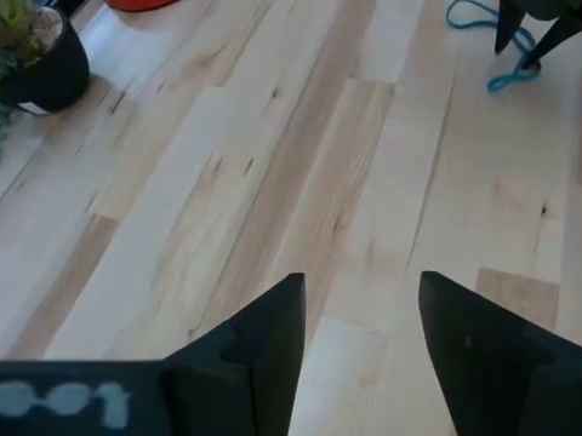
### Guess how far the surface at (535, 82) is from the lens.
29.3 cm

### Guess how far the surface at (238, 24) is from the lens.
41.6 cm

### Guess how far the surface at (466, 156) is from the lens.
27.5 cm

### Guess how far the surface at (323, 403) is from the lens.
22.0 cm

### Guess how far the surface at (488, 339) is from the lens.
6.7 cm

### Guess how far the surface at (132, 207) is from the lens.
32.6 cm

